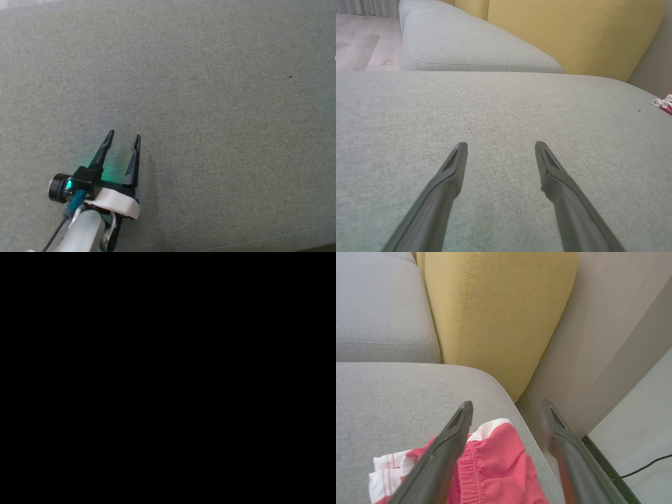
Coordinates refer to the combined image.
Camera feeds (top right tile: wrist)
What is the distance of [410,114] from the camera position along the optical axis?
6.77 inches

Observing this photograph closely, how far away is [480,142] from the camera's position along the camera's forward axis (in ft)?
0.511

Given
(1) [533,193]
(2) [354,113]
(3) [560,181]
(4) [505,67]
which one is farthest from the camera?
(4) [505,67]

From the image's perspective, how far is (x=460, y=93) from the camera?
22.5cm

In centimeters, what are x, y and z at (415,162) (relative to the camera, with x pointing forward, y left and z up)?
(12.7, 6.7, -2.8)

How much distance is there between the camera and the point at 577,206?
6.2 centimetres

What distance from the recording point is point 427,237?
55 mm

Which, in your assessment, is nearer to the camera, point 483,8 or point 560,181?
point 560,181

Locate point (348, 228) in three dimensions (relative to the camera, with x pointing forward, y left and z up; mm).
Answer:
(86, 86, -57)

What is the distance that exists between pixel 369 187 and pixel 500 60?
1.652 ft

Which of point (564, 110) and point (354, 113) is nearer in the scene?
point (354, 113)

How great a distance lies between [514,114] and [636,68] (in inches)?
32.78

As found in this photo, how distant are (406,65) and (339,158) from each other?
452 mm

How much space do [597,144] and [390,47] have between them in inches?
72.65

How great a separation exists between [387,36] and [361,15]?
1.315 metres

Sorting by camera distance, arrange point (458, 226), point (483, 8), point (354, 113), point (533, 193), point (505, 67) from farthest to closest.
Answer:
point (483, 8) → point (505, 67) → point (354, 113) → point (533, 193) → point (458, 226)

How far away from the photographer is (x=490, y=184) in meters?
0.125

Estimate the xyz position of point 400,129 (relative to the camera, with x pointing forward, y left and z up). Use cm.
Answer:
(15.2, 9.4, -0.3)

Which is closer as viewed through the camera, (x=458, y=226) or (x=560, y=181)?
(x=560, y=181)

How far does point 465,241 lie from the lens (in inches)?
3.69

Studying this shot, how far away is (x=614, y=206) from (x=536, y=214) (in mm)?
68

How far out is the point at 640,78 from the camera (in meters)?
0.751

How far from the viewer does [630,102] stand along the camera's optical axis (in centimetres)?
33.1
